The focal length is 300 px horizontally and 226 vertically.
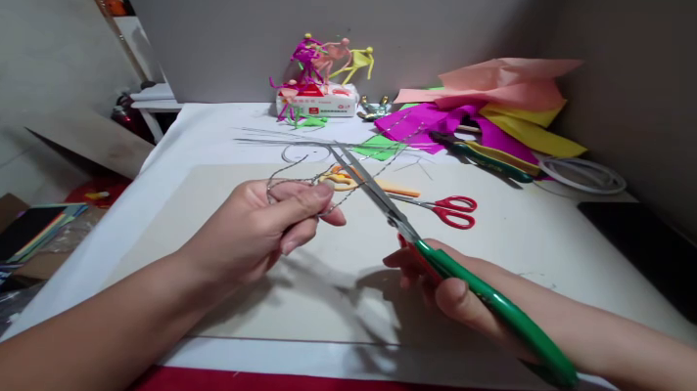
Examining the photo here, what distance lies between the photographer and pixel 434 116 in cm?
56.2

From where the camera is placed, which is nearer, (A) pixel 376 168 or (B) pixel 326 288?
(B) pixel 326 288

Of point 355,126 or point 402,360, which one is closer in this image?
point 402,360

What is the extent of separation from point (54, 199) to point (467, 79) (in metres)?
1.678

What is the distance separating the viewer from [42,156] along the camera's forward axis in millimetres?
1150

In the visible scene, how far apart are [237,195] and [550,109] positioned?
0.563 metres

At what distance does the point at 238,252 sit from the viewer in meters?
0.190

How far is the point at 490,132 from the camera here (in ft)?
1.736

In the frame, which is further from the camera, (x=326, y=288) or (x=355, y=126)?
(x=355, y=126)

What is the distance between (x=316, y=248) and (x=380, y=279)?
0.247 feet

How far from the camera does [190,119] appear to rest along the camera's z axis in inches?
23.78

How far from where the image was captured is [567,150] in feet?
1.637

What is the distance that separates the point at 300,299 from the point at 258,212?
0.162 meters

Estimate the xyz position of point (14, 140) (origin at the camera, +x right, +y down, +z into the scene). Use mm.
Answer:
(-1283, -269, 1028)

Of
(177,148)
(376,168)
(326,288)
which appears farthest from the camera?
(177,148)

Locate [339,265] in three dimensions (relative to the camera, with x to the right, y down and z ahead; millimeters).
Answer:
(-11, 90, 331)

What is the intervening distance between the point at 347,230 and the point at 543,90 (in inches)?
18.03

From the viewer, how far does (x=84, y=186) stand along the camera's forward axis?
1370 mm

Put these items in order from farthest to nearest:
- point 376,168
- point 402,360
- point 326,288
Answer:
1. point 376,168
2. point 326,288
3. point 402,360

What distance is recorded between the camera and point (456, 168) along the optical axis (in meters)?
0.473

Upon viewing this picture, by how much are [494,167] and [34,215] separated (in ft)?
5.025

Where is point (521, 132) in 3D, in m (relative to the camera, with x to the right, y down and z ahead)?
(0.288, -0.141, 0.520)

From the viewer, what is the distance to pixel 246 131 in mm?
553
